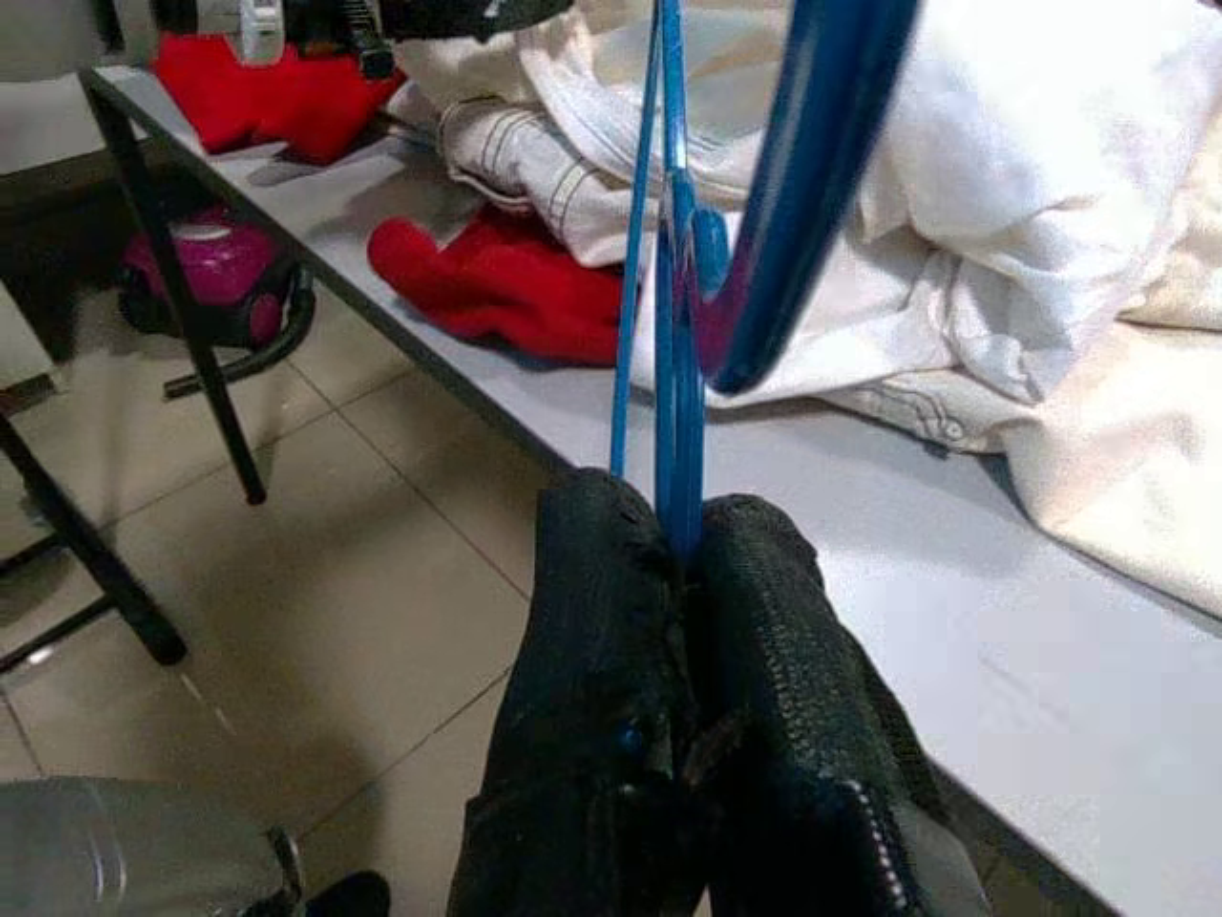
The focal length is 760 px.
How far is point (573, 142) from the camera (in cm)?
30.3
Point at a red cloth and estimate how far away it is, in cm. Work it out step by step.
Location: (308, 104)
Edge pixels: (167, 87), (369, 118)
Size in the image = sqrt((369 - 167)**2 + (118 - 87)**2) = 204 px
Real size ~ 11.9 cm
Depth = focal length * real size / size in the image = 760 * 11.9 / 204 = 44.3 cm
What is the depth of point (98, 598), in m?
1.03
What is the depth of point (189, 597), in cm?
105.8
